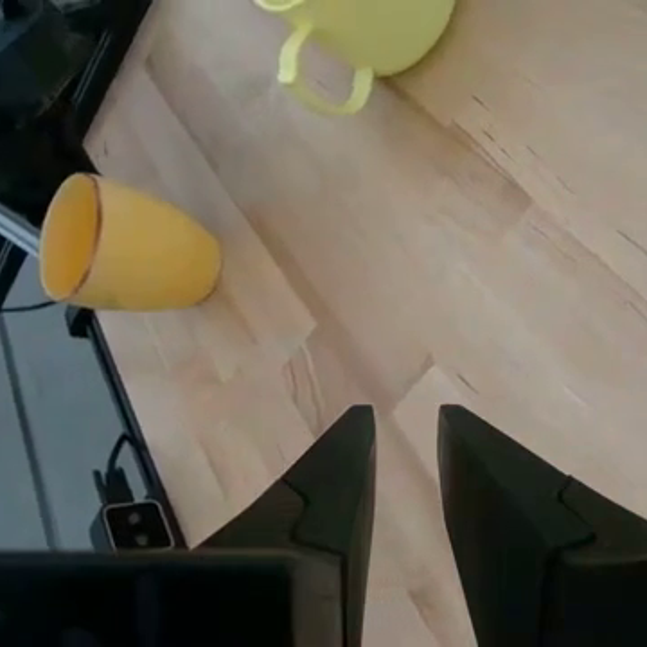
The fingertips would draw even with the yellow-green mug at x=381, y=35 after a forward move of 9.7 inches.
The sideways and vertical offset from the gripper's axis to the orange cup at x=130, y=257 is 6.3 inches left and 1.4 inches down.
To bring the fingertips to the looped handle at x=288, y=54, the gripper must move 1.8 inches left, 3.2 inches up and 9.2 inches forward.
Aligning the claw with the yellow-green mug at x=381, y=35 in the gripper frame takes 0.1 inches right and 3.6 inches up.
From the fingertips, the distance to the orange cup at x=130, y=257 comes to 12.8 inches.
